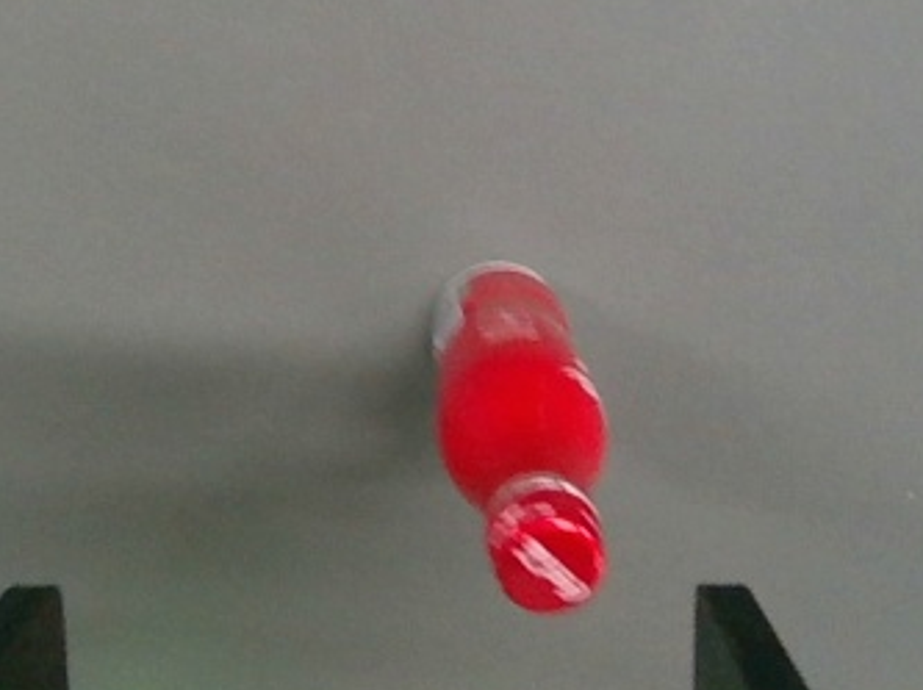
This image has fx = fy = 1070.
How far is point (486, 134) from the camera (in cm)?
41.2
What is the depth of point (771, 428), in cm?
44.4
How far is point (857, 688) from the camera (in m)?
0.476
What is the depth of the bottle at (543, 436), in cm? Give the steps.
Physical size ≈ 4.7 cm
Edges: (440, 440), (606, 434)
Size in pixels = √((606 - 440)² + (440 - 434)²) = 166 px
Depth = focal length × physical size / size in pixels = 1070 × 4.7 / 166 = 30.3 cm
